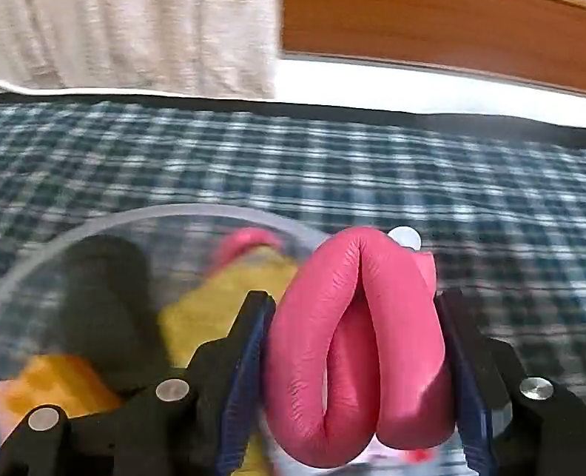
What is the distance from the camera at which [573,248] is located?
0.31 meters

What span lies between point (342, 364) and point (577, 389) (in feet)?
0.63

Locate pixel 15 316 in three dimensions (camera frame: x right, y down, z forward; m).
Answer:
(-0.155, 0.047, 0.218)

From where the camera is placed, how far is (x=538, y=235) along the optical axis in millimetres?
317

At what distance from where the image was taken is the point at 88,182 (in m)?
0.34

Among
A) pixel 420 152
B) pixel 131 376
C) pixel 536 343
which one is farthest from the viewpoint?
pixel 420 152

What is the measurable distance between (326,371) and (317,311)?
1.4 centimetres

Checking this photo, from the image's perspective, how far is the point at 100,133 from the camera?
39.6cm

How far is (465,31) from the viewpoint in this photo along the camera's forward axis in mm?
407

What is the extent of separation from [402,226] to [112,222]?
0.643 feet

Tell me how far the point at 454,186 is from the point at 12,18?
469 mm

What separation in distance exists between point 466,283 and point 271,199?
15.2 cm

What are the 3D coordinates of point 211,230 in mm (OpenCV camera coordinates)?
(-49, -4, 271)

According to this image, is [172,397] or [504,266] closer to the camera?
[172,397]

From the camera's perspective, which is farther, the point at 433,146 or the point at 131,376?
the point at 433,146

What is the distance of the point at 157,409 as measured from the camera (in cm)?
7.5

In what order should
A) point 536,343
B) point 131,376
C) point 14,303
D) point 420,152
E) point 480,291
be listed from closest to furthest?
point 131,376
point 14,303
point 536,343
point 480,291
point 420,152

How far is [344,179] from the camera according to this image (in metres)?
0.36

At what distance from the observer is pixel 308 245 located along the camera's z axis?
0.25 meters

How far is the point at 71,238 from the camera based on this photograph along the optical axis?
24.5 cm

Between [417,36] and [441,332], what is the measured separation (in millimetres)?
403

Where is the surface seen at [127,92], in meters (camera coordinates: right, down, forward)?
(-0.185, -0.152, 0.459)

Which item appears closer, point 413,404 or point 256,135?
point 413,404
